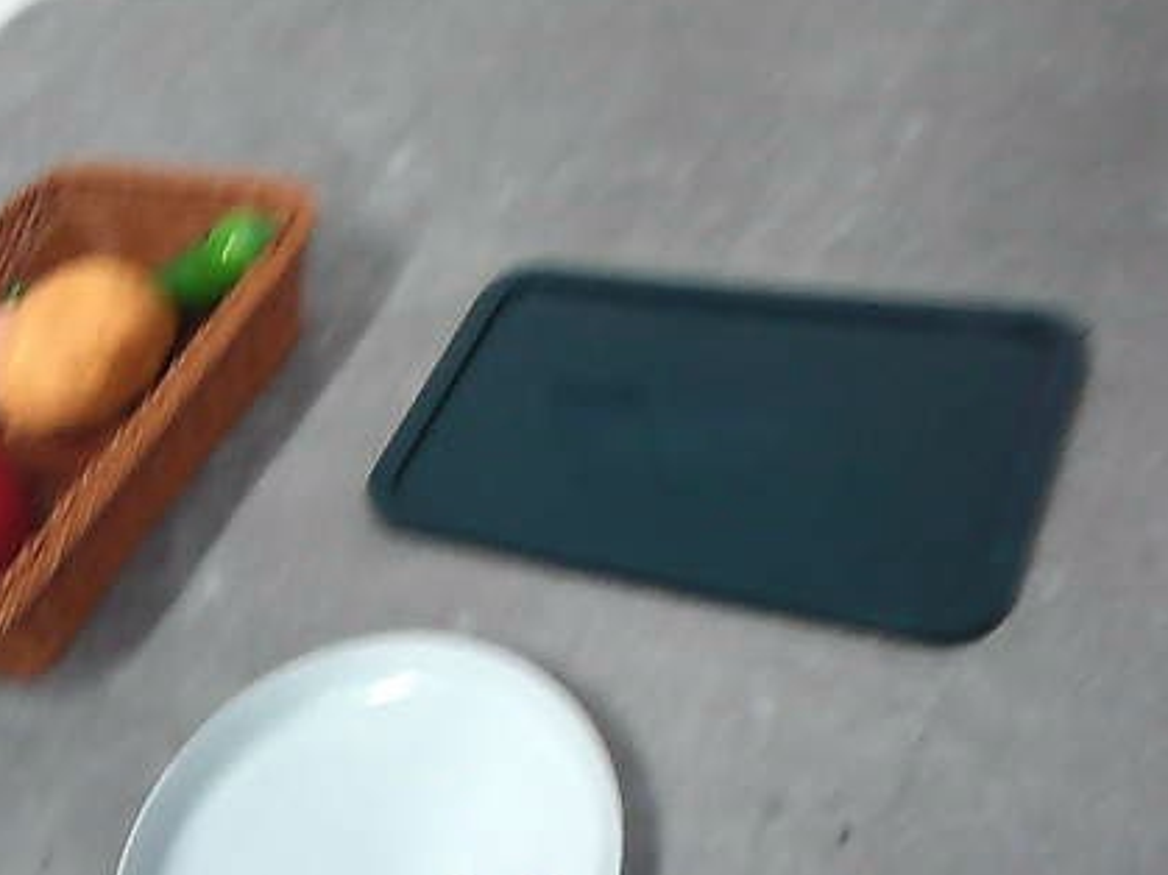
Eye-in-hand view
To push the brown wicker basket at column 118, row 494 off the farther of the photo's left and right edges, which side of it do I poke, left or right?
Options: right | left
left

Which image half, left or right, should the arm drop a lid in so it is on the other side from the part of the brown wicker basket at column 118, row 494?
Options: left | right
right

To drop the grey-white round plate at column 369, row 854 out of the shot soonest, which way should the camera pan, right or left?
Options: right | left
right

